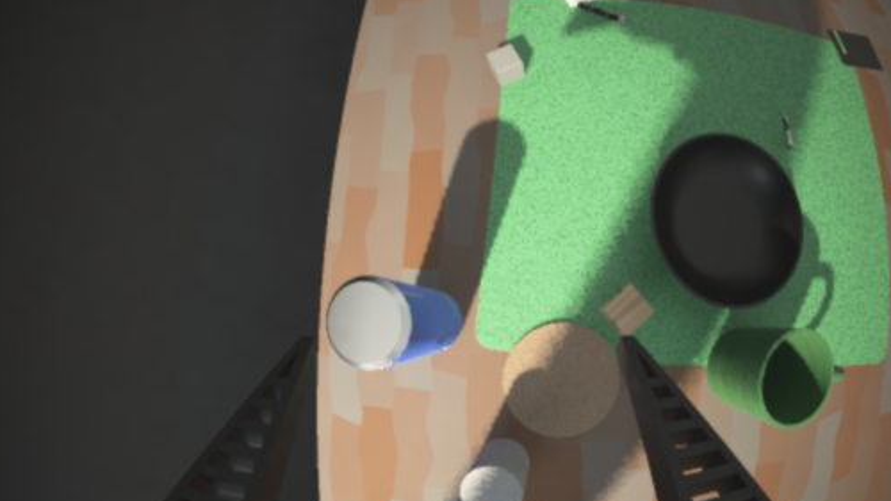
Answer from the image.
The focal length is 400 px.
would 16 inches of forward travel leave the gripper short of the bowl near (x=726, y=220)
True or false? False.
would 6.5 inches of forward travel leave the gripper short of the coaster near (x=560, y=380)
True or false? False.
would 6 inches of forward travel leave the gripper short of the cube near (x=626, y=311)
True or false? False.
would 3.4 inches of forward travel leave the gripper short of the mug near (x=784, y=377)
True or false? False.
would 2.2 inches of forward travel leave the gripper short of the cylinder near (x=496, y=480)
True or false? False.
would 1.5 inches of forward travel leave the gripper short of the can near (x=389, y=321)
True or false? True.
